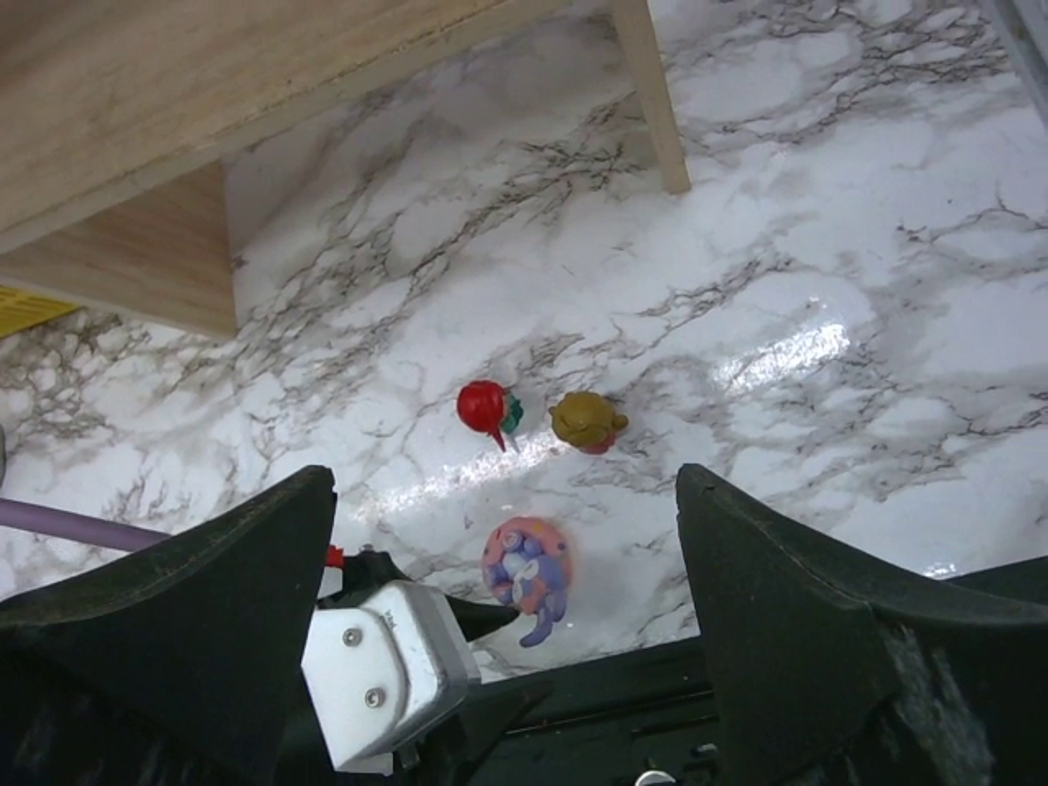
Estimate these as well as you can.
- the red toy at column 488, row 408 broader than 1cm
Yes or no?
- yes
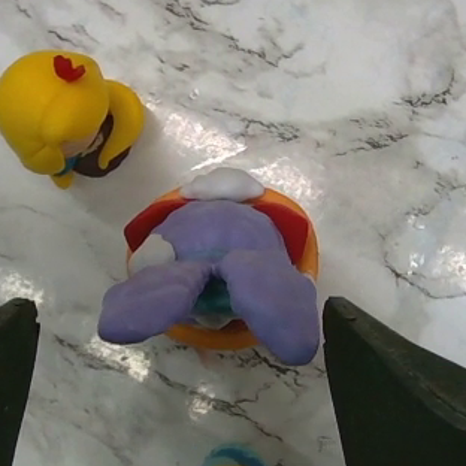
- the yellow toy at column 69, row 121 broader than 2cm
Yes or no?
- yes
